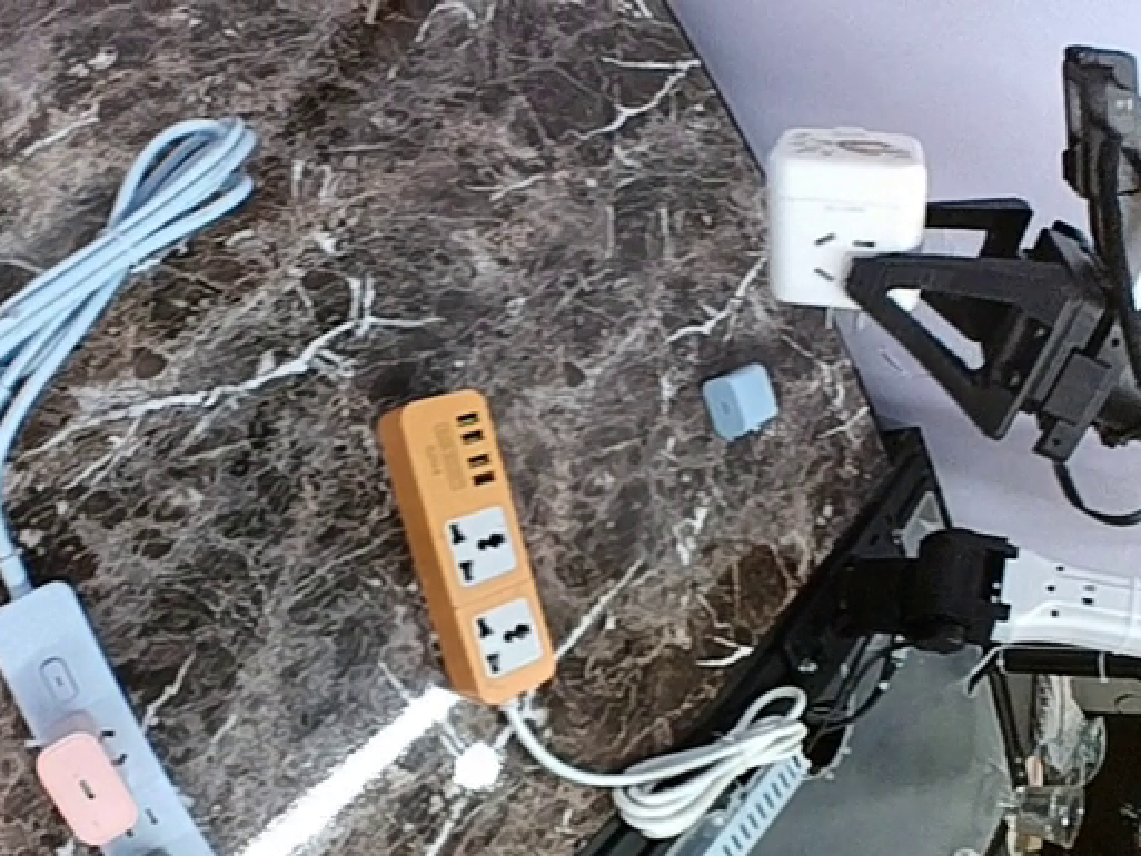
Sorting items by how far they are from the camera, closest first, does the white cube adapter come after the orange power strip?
No
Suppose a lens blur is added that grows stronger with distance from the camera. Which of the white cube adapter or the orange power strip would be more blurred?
The orange power strip
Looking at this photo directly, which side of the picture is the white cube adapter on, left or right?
Right
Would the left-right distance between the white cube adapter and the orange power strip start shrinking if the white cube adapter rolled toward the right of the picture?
No
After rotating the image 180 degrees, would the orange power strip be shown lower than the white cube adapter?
No
